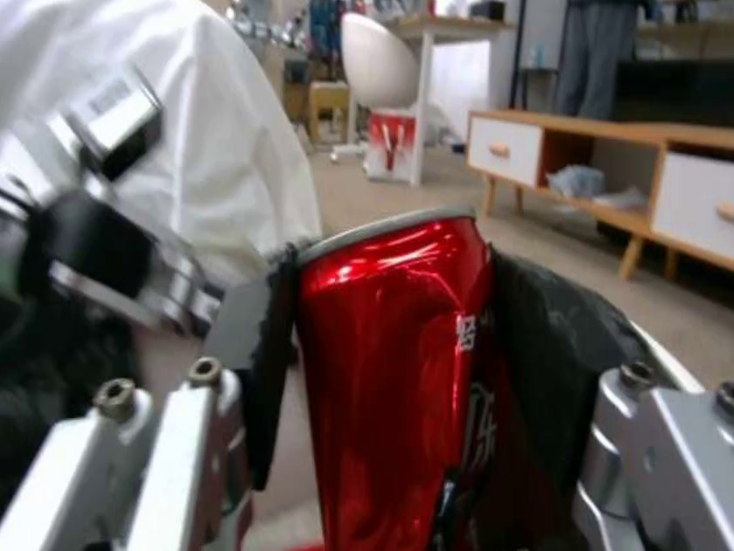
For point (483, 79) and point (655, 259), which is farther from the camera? point (483, 79)
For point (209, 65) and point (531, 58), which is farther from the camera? point (531, 58)
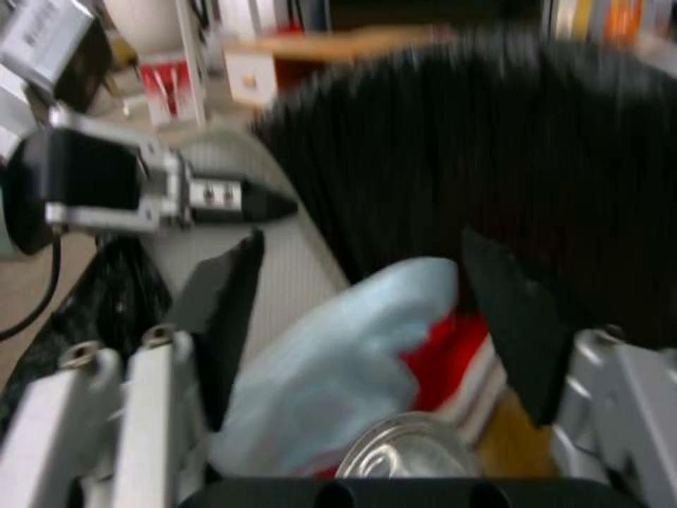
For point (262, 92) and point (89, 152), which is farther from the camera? point (262, 92)
